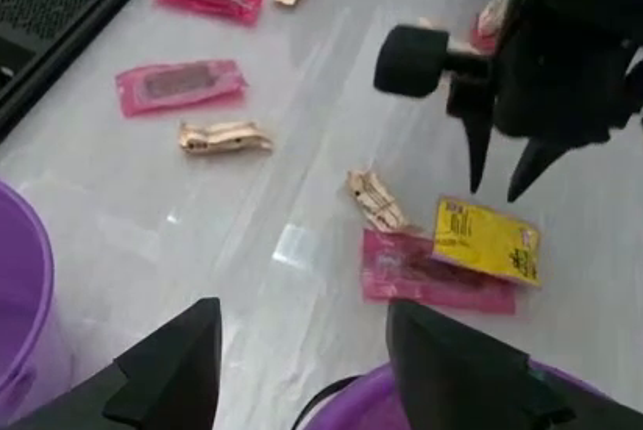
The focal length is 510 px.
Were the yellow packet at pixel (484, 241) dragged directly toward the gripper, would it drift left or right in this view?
left
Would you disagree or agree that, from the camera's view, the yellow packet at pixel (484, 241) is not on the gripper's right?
disagree
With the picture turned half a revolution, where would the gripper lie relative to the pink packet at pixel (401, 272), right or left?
right
